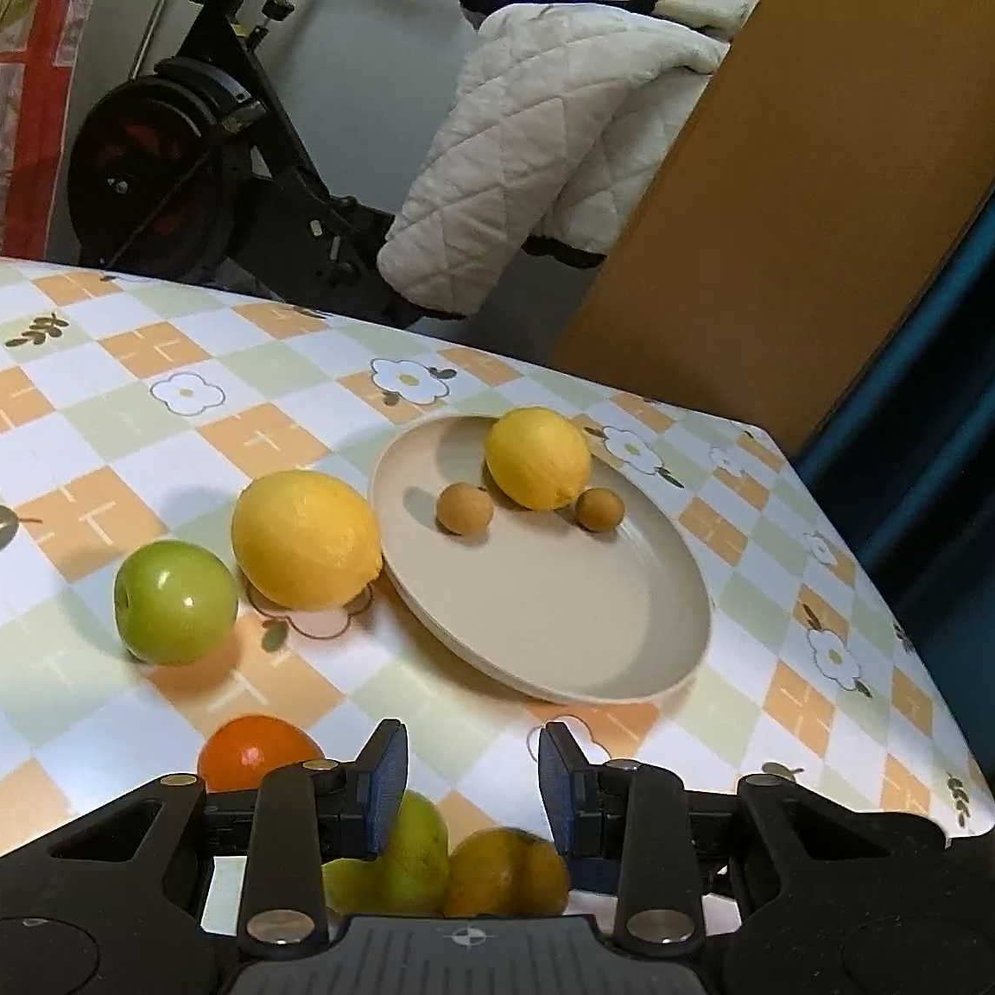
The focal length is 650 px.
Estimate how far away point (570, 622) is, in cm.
32.5
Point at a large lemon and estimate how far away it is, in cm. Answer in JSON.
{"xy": [305, 535], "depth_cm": 23.4}
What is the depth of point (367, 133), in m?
1.077
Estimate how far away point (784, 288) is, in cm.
57.6
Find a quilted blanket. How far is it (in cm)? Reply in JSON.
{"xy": [573, 99], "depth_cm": 59.6}
